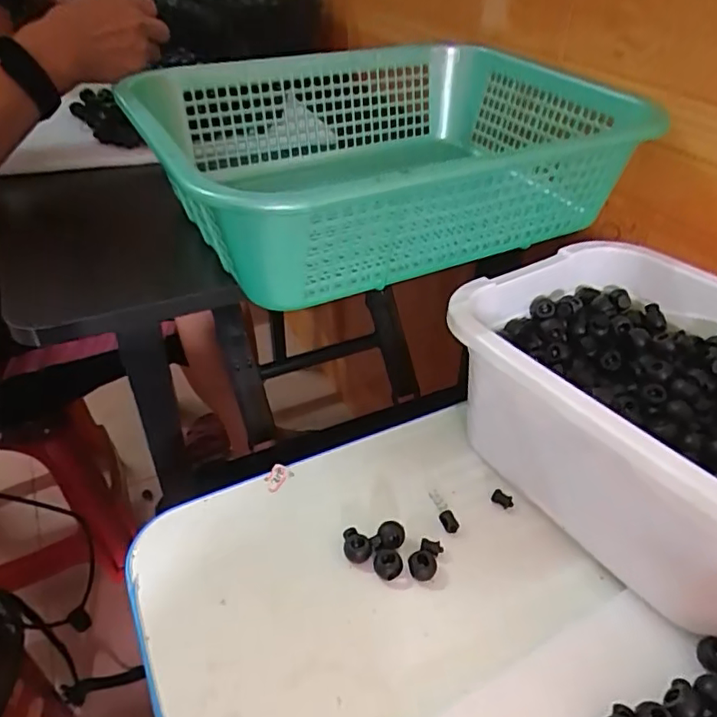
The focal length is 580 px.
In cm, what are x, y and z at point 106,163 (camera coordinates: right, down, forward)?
(-26.6, -20.5, 60.6)

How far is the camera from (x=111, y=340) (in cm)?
77.8

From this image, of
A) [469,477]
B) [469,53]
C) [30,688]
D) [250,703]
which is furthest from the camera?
[30,688]

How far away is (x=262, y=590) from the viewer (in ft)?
1.150

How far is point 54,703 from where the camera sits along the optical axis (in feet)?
2.683

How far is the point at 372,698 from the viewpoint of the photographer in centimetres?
30.1

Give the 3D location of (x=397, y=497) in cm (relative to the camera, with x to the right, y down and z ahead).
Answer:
(2.7, 9.6, 39.8)

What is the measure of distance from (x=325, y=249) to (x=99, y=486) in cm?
86.6

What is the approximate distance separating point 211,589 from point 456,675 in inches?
5.92

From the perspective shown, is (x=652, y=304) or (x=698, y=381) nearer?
(x=698, y=381)

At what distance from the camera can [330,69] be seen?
566 mm

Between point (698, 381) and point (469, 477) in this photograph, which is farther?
point (469, 477)

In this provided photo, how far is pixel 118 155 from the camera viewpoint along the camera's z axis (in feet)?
2.036

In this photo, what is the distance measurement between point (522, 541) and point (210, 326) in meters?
0.562

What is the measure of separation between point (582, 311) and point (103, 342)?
2.025ft

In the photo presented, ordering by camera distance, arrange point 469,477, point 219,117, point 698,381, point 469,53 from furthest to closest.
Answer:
point 469,53 > point 219,117 > point 469,477 > point 698,381

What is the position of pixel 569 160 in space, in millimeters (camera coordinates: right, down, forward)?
(154, -144, 419)

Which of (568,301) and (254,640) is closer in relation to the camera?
(254,640)

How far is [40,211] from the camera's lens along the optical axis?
572 millimetres

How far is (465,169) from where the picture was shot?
367mm

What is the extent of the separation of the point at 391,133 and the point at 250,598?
0.495 m

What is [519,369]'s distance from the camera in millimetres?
325

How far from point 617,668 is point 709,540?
0.296ft
